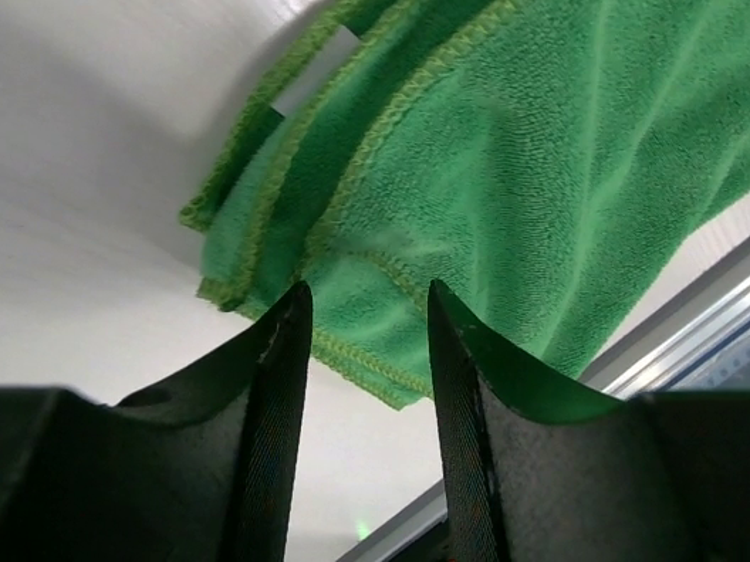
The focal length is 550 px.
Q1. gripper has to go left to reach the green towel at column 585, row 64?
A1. No

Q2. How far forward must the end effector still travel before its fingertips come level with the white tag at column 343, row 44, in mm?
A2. Approximately 45 millimetres

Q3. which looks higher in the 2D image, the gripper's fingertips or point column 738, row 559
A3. The gripper's fingertips

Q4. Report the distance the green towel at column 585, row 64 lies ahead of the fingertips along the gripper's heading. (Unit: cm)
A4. Approximately 5.3 centimetres

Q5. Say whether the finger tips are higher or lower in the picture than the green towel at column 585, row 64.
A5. Lower

